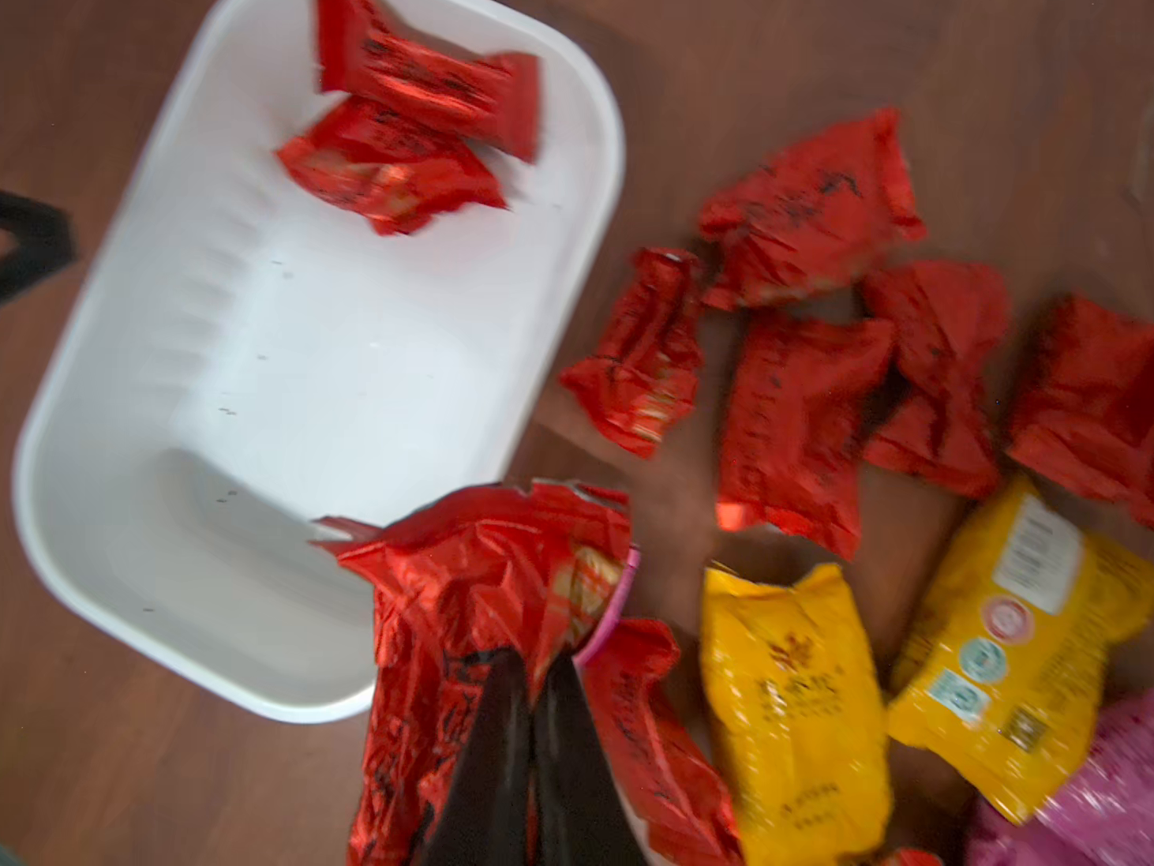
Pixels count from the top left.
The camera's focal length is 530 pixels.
- max dimension of the white barcode label at (1041, 558) (inches): 1.3
- range to the shallow white plastic storage box (inches): 9.9
- the white barcode label at (1041, 558) range from camera (inches): 7.9
